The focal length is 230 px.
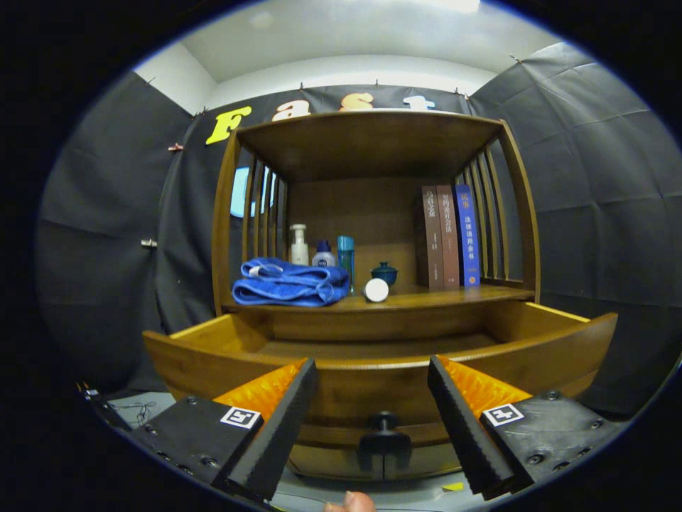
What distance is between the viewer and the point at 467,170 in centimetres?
52.7

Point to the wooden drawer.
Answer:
(525, 356)

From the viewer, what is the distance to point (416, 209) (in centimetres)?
58.8

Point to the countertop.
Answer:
(453, 297)

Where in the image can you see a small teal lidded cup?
(384, 273)

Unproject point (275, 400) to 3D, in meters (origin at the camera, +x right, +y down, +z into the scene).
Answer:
(-0.035, 0.078, 0.089)

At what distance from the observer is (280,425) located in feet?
0.217

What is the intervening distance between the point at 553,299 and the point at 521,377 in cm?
80.4

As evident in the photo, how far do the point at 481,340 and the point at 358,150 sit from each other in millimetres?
539

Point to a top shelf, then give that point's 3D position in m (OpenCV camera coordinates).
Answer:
(369, 139), at (0.050, -0.286, 0.435)

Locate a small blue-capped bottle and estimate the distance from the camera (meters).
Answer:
[323,254], 0.576 meters

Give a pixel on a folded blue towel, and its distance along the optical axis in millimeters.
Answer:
(291, 283), 358 millimeters

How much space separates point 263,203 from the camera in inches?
22.24

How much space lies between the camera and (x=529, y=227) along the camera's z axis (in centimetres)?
28.7

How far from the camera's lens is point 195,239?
3.601ft

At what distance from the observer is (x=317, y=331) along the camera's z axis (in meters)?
0.467

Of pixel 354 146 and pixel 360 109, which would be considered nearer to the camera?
pixel 360 109

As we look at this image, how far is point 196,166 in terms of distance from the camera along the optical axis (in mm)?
1129

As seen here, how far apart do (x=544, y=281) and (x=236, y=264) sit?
1.352 m

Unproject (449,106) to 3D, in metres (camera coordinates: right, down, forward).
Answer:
(0.621, -1.094, 1.041)

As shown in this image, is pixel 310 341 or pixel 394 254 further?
pixel 394 254

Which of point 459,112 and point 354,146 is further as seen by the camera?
point 459,112

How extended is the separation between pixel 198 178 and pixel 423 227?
51.00 inches
